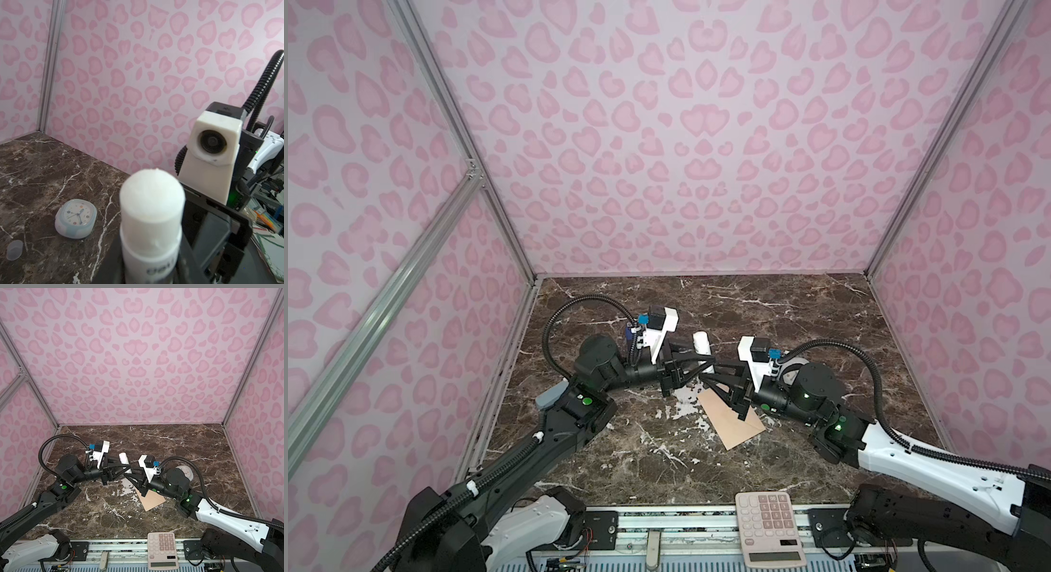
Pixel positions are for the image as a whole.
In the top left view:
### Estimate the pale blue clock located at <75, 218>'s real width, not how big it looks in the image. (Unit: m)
0.100 m or so.

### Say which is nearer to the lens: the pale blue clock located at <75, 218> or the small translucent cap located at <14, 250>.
The closer one is the small translucent cap.

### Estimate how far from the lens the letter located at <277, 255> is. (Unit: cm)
Close to 60.7 cm.

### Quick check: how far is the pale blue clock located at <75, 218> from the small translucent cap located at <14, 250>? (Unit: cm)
Approximately 12.8 cm.

